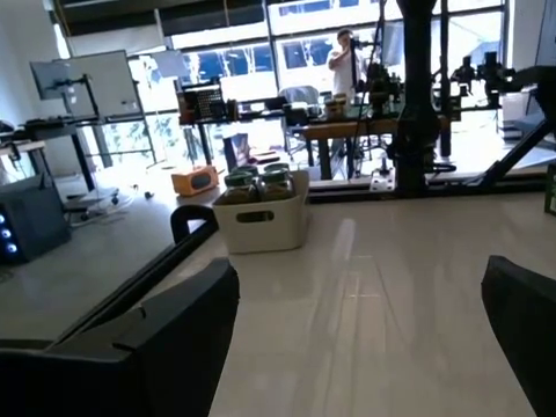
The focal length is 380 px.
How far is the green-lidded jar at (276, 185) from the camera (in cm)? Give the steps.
True size ≈ 5.4 cm
Edges: (262, 187), (292, 183)
Apparent size = √((292 − 262)² + (187 − 183)²) = 30 px
Distance = focal length × true size ÷ apparent size = 380 × 5.4 ÷ 30 = 68.4 cm
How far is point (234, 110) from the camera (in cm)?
298.8
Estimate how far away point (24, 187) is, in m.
2.937
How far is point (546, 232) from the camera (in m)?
0.574
